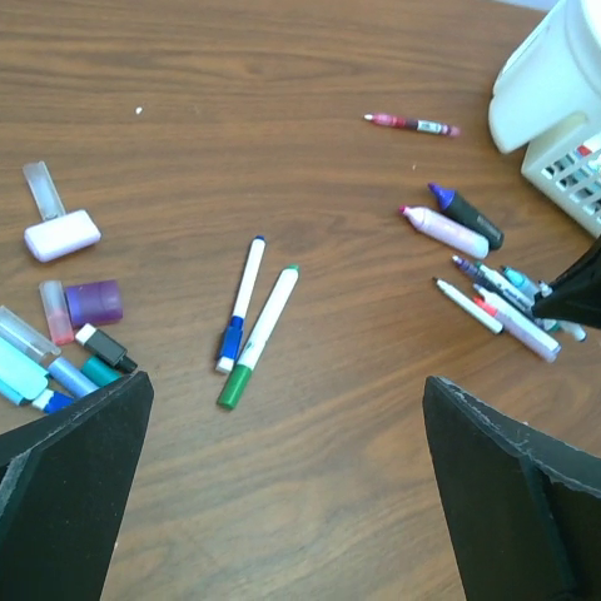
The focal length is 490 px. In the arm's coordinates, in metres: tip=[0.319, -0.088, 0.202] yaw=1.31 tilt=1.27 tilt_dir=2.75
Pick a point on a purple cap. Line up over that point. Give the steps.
Purple cap: pixel (94, 302)
Spot straight below the gripper: (177, 452)
Error right in the image ≈ -0.063 m
Error up in the image ≈ 0.085 m
Image right, in the arm's axes = (cos(yaw), sin(yaw)) = (cos(1.31), sin(1.31)) = (0.258, 0.966)
Image up, in the arm's axes = (-sin(yaw), cos(yaw)) = (-0.966, 0.258)
Move = error right * image right + error up * image up = -0.063 * (0.258, 0.966) + 0.085 * (-0.966, 0.258) = (-0.098, -0.039) m
New position = tip + move = (0.319, -0.088) + (-0.098, -0.039) = (0.221, -0.127) m
Distance to move = sqrt((-0.098)^2 + (-0.039)^2) = 0.105 m
Lined up already (within 0.02 m)? 0.105 >= 0.02, so no
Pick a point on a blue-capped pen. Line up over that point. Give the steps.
Blue-capped pen: pixel (239, 307)
Spot straight below the gripper: (177, 452)
Error right in the image ≈ 0.033 m
Error up in the image ≈ 0.102 m
Image right, in the arm's axes = (cos(yaw), sin(yaw)) = (cos(1.31), sin(1.31)) = (0.258, 0.966)
Image up, in the arm's axes = (-sin(yaw), cos(yaw)) = (-0.966, 0.258)
Move = error right * image right + error up * image up = 0.033 * (0.258, 0.966) + 0.102 * (-0.966, 0.258) = (-0.090, 0.058) m
New position = tip + move = (0.319, -0.088) + (-0.090, 0.058) = (0.229, -0.030) m
Distance to move = sqrt((-0.090)^2 + 0.058^2) = 0.107 m
Lined up already (within 0.02 m)? 0.107 >= 0.02, so no
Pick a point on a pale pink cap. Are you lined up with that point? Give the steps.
Pale pink cap: pixel (63, 234)
Spot straight below the gripper: (177, 452)
Error right in the image ≈ -0.088 m
Error up in the image ≈ 0.125 m
Image right, in the arm's axes = (cos(yaw), sin(yaw)) = (cos(1.31), sin(1.31)) = (0.258, 0.966)
Image up, in the arm's axes = (-sin(yaw), cos(yaw)) = (-0.966, 0.258)
Move = error right * image right + error up * image up = -0.088 * (0.258, 0.966) + 0.125 * (-0.966, 0.258) = (-0.143, -0.053) m
New position = tip + move = (0.319, -0.088) + (-0.143, -0.053) = (0.176, -0.141) m
Distance to move = sqrt((-0.143)^2 + (-0.053)^2) = 0.153 m
Lined up (within 0.02 m)? 0.153 >= 0.02, so no
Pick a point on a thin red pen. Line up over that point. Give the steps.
Thin red pen: pixel (411, 123)
Spot straight below the gripper: (177, 452)
Error right in the image ≈ 0.201 m
Error up in the image ≈ 0.339 m
Image right, in the arm's axes = (cos(yaw), sin(yaw)) = (cos(1.31), sin(1.31)) = (0.258, 0.966)
Image up, in the arm's axes = (-sin(yaw), cos(yaw)) = (-0.966, 0.258)
Move = error right * image right + error up * image up = 0.201 * (0.258, 0.966) + 0.339 * (-0.966, 0.258) = (-0.276, 0.282) m
New position = tip + move = (0.319, -0.088) + (-0.276, 0.282) = (0.043, 0.194) m
Distance to move = sqrt((-0.276)^2 + 0.282^2) = 0.395 m
Lined up already (within 0.02 m)? 0.395 >= 0.02, so no
